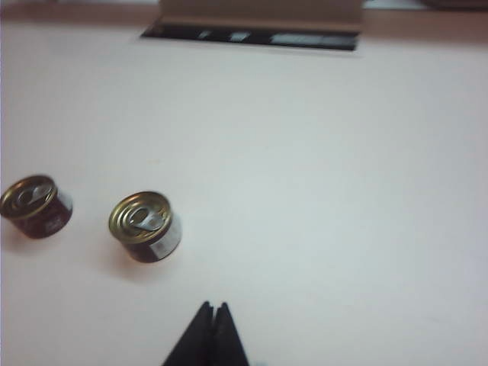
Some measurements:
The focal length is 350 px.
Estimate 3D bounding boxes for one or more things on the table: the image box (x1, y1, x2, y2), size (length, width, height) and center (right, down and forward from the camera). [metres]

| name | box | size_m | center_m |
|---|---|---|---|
| small tin can | [108, 191, 181, 263] | [0.055, 0.052, 0.037] | [-0.086, 0.043, 0.316] |

